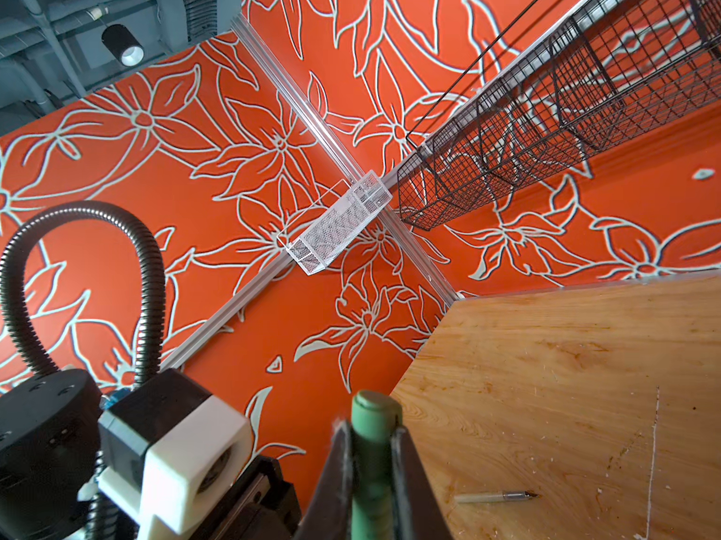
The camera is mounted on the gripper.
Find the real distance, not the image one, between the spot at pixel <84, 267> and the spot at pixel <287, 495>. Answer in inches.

It's about 27.0 in.

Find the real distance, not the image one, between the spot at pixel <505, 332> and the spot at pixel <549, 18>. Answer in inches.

It's about 20.2 in.

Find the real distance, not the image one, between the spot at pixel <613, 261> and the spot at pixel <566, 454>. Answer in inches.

It's about 13.5 in.

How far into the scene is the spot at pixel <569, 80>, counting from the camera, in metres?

It's 0.414 m away.

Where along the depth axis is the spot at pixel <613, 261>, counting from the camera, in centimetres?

55.4 cm from the camera.

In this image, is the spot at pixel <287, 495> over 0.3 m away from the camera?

No.

